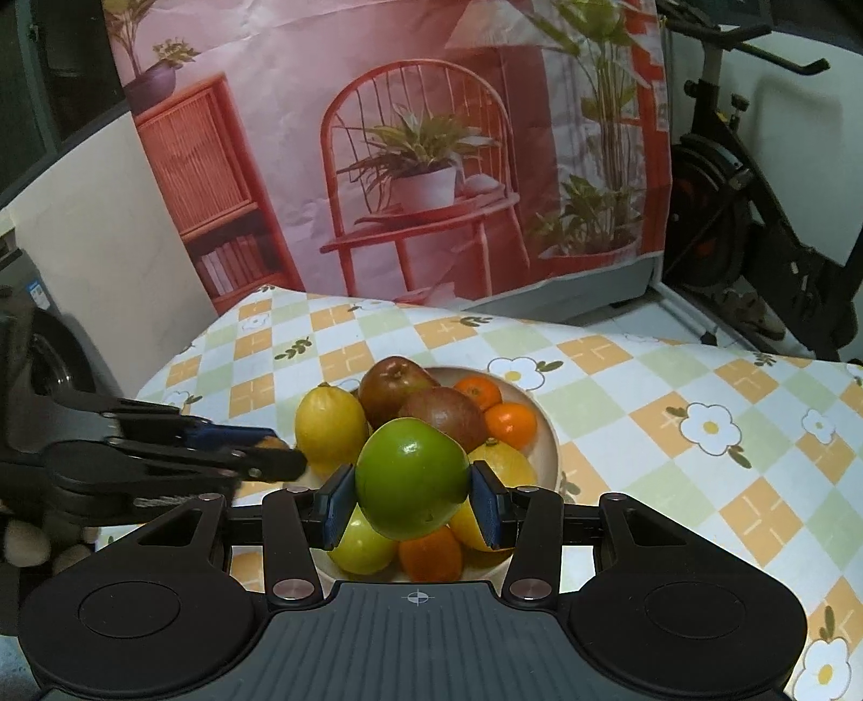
Determine the physical width of the green fruit at (411, 471).
A) 0.06 metres
B) 0.10 metres
C) 0.02 metres
D) 0.04 metres
D
Checking: how far is the small orange fruit at (430, 558) from my camera right now?
A) 0.21 metres
B) 0.64 metres
C) 0.37 metres
A
How far is the small orange fruit at (430, 558) located from the green fruit at (411, 471)?
A) 0.11 metres
B) 0.16 metres
C) 0.22 metres
A
